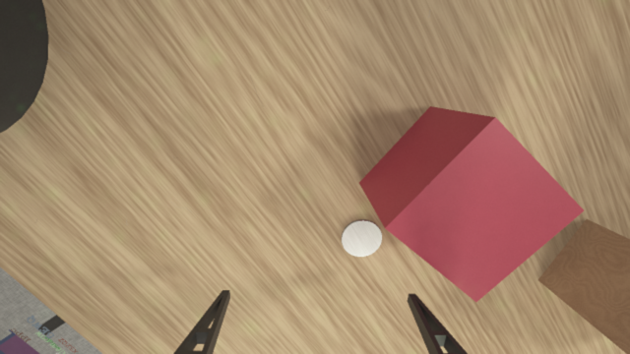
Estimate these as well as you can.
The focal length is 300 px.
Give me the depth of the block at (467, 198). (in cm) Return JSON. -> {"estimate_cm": 9.9}
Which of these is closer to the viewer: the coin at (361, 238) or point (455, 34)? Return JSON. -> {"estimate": "point (455, 34)"}
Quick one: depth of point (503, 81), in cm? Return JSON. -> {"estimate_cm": 13.7}
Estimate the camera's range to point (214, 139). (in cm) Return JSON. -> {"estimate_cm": 13.9}
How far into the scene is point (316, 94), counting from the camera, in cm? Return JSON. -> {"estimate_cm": 13.5}
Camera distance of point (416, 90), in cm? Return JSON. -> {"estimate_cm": 13.6}
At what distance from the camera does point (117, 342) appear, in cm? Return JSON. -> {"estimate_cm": 17.2}
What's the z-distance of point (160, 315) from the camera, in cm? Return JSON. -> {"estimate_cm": 16.8}
